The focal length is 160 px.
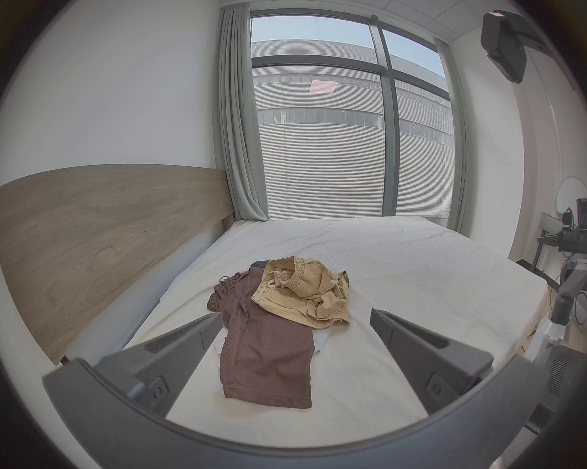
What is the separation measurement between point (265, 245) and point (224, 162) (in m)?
0.85

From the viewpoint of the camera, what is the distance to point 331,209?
5.194 feet

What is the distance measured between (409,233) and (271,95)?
1.69m

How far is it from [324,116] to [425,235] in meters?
1.35

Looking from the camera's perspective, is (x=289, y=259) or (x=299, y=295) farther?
(x=289, y=259)

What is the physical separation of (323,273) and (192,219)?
2.443ft

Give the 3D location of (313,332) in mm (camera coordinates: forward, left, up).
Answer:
(364, -53, -247)

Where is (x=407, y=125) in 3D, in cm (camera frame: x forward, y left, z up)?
(123.2, -120.2, 116.0)

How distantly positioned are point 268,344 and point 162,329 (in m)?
0.32

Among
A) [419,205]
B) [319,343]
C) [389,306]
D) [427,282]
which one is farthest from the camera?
[419,205]

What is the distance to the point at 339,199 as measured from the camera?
1.56 m

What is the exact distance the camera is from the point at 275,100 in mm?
1200

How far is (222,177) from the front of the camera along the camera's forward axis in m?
1.21

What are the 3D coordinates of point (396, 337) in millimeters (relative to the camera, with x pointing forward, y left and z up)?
(63, -53, -53)

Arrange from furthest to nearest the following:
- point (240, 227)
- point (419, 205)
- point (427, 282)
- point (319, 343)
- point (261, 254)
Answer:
1. point (419, 205)
2. point (240, 227)
3. point (261, 254)
4. point (427, 282)
5. point (319, 343)

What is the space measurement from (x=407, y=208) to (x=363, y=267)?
1379 millimetres

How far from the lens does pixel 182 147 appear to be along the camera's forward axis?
2.369 feet

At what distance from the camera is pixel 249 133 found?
1.16 m

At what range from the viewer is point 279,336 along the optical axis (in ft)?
1.06

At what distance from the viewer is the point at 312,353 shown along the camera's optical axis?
0.29 metres

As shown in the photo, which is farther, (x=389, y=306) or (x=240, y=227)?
(x=240, y=227)

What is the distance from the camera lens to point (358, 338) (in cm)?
33.7

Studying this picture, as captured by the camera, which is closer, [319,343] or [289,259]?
[319,343]
